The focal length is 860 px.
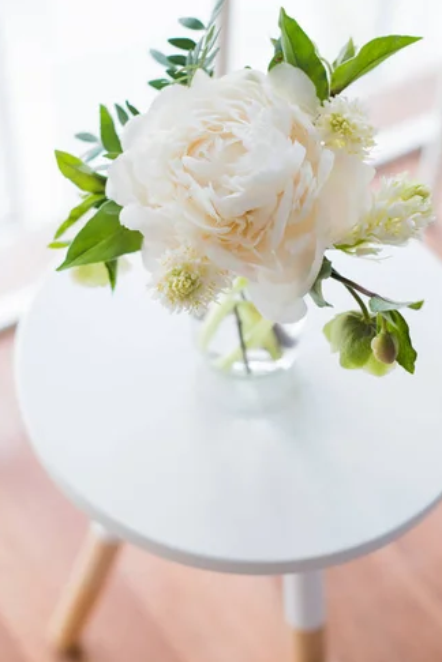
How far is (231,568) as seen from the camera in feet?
2.32

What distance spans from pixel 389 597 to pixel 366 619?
0.04m

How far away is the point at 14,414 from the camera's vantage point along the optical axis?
52.1 inches

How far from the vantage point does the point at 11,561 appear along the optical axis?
3.86ft

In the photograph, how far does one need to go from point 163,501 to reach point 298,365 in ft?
0.66

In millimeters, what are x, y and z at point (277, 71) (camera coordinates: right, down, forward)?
(37, -168, 555)

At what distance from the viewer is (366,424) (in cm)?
80

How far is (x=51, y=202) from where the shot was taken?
1544 millimetres

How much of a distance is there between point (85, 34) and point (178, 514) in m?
0.91

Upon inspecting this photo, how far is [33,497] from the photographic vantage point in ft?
4.05

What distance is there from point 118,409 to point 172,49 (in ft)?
3.04

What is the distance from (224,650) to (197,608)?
0.22 feet

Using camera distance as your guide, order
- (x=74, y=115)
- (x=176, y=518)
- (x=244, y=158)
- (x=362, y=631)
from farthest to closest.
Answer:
(x=74, y=115) > (x=362, y=631) > (x=176, y=518) > (x=244, y=158)

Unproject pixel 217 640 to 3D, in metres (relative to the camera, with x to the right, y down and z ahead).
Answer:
(0.00, 0.40, 1.11)

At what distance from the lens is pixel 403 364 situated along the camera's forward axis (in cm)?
59

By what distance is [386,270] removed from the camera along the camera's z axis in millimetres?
908

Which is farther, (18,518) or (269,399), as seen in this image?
(18,518)

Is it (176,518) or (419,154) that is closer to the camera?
(176,518)

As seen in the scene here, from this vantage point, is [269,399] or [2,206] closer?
[269,399]

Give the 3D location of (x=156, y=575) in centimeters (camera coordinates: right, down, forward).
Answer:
(-9, 33, 117)

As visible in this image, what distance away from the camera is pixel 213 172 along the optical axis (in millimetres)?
528

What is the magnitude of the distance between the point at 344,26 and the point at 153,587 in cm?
118

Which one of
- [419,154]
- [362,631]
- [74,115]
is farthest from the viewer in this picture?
[419,154]
